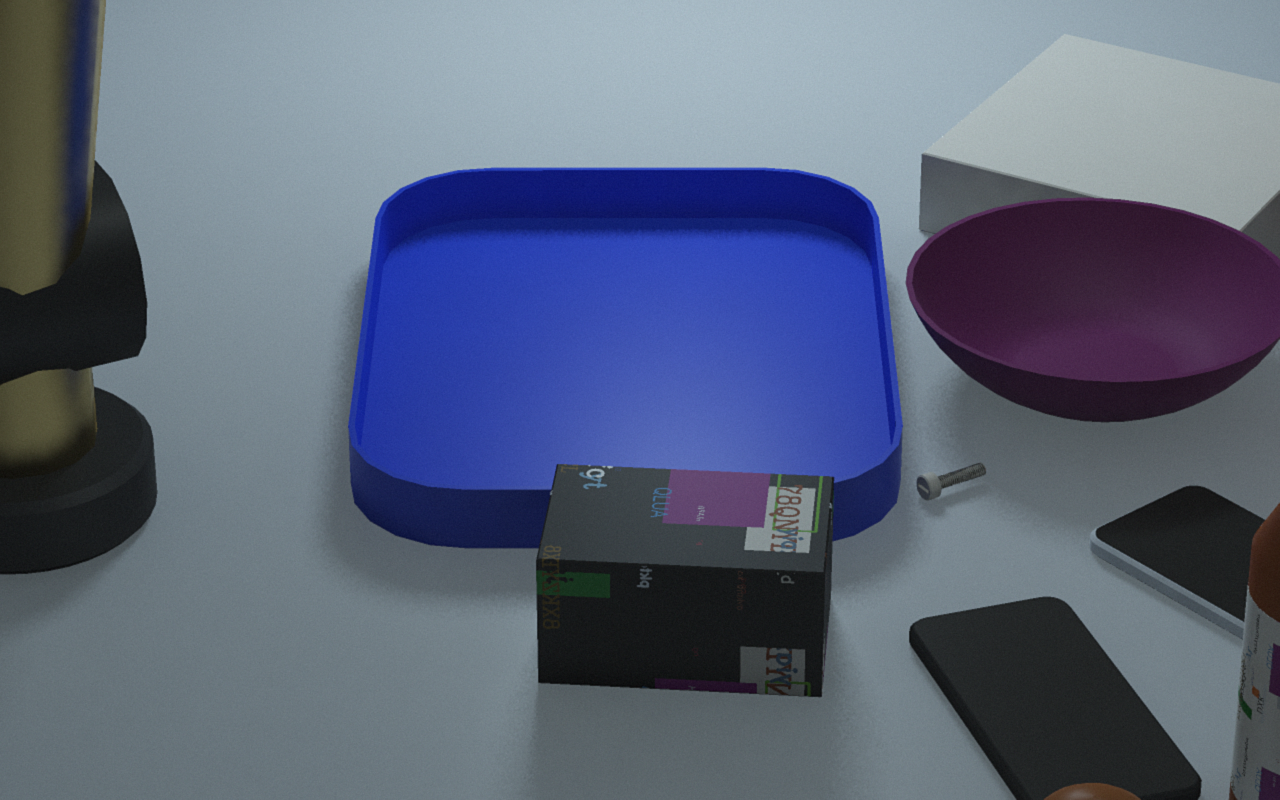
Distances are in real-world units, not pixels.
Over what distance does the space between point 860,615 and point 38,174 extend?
378 mm

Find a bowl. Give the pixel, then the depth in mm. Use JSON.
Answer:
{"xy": [1098, 305], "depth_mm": 1813}

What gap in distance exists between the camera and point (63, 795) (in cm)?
149.1

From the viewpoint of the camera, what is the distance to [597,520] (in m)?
1.552

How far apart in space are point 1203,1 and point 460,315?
1.756ft

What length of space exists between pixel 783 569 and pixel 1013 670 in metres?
0.106

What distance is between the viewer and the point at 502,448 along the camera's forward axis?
171.1 centimetres

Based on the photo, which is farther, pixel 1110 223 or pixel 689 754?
pixel 1110 223

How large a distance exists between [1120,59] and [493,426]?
0.432 metres

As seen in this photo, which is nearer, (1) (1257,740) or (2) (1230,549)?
(1) (1257,740)

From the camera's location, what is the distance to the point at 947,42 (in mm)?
2088

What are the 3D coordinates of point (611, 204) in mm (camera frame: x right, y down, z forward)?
(-14, -95, 1899)

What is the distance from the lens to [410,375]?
5.800 feet

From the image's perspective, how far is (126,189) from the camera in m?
1.937

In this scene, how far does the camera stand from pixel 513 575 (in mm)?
1627

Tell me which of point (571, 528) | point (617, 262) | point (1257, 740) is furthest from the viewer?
point (617, 262)

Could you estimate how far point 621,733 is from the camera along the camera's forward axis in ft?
5.008

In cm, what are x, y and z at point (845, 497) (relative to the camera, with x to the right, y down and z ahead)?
(8.7, 4.1, 164.1)

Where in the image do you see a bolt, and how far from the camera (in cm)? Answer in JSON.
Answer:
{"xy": [936, 483], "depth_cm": 167.3}
